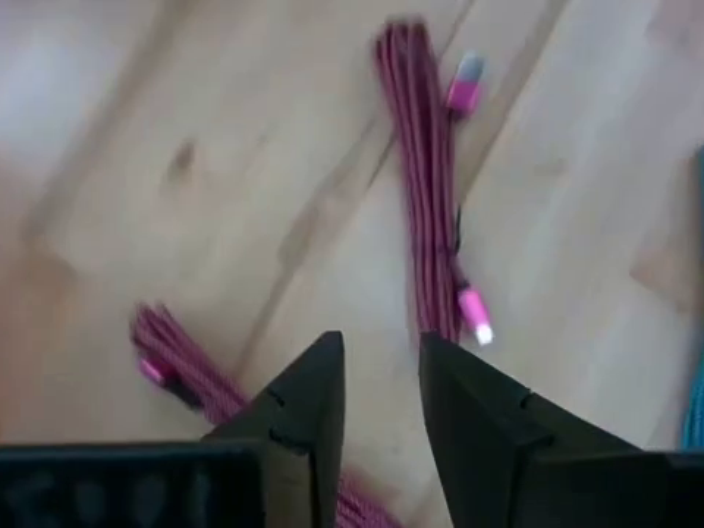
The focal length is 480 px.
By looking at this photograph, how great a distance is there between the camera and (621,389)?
9.32 inches

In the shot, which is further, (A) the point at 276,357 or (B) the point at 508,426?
(A) the point at 276,357

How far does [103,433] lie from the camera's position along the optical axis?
208mm

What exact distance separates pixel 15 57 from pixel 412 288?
0.729 ft

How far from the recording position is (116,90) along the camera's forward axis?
0.23 meters

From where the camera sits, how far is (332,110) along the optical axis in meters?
0.24

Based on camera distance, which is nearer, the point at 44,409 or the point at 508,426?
the point at 508,426

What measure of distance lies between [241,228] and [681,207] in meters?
0.23

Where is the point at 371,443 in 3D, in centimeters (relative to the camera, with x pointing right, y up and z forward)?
(0.9, -8.4, 22.1)

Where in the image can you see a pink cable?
[426, 191]

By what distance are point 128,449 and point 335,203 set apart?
203mm

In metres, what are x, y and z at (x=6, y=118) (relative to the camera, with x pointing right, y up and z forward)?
(-0.164, 0.069, 0.221)

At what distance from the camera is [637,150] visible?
25.4cm

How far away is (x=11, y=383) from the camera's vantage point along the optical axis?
0.21 metres

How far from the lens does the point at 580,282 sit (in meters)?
0.24

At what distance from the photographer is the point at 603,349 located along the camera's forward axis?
0.782ft

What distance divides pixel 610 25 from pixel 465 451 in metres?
0.27
